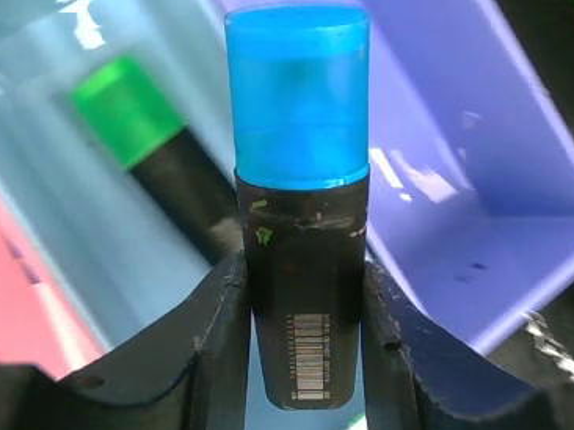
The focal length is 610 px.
how far between the point at (104, 275) and the point at (422, 110)
(Unit: inches)
approximately 5.6 inches
What's the distance to the point at (237, 131) from the camera position? (Unit: inches)
approximately 4.6 inches
Tell me the distance from the viewpoint to the point at (422, 110). (Unit: inches)
approximately 9.9 inches
Tell me which of the point at (248, 313) and the point at (104, 275) sits nearer to the lens.
the point at (248, 313)
How far is the point at (247, 157) from me, looking through this camera? (Unit: inches)
approximately 4.6 inches
What's the camera depth reading for the point at (458, 143)? (Unit: inches)
approximately 9.6 inches
Say the depth of the point at (149, 29). (Unit: inches)
approximately 9.0 inches
In three-dimensional space, how far apart are the point at (149, 29) and the point at (237, 131)? (Unit: inches)
approximately 5.2 inches
